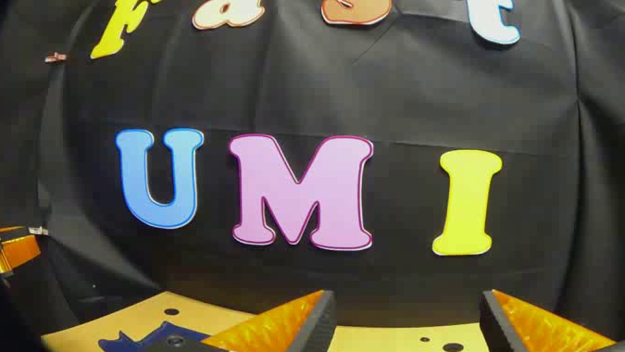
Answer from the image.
**Question:** Please report the distance between the lens and the spot at pixel (253, 106). [inches]
**Answer:** 27

**Question:** Please report the distance between the lens and the spot at pixel (401, 254). [inches]
**Answer:** 26

**Question:** Please report the distance between the lens and the yellowish wooden table at (385, 343). [inches]
**Answer:** 25

**Question:** Please report the distance between the lens and the spot at pixel (239, 106). [inches]
**Answer:** 28

**Question:** Please report the distance between the lens and the spot at pixel (293, 194). [inches]
**Answer:** 27

**Question:** Please report the distance between the lens and the spot at pixel (445, 127). [inches]
**Answer:** 23

**Question:** Please tell me the depth of the spot at pixel (456, 332) as seen from the camera. [inches]
**Answer:** 25

**Question:** What's the straight distance from the spot at pixel (456, 332) over to the spot at pixel (401, 254), in inches?
**Answer:** 13

